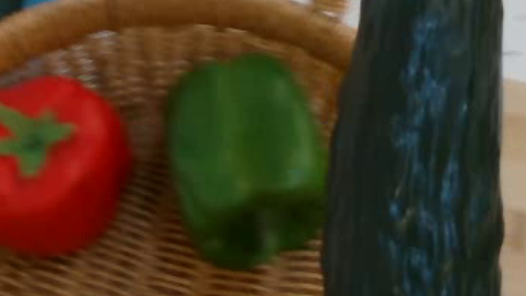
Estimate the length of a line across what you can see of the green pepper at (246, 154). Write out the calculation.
True size ~ 8.6 cm
Edges: (222, 61), (273, 256)
Size in pixels = sqrt((273 - 222)**2 + (256 - 61)**2) = 202 px
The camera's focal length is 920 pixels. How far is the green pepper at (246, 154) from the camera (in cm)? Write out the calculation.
Distance = focal length * true size / size in pixels = 920 * 8.6 / 202 = 39.2 cm
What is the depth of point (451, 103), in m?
0.149
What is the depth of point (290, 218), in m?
0.387
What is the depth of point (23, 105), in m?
0.387
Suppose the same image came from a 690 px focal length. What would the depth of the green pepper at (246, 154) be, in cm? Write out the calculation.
Distance = focal length * true size / size in pixels = 690 * 8.6 / 202 = 29.4 cm
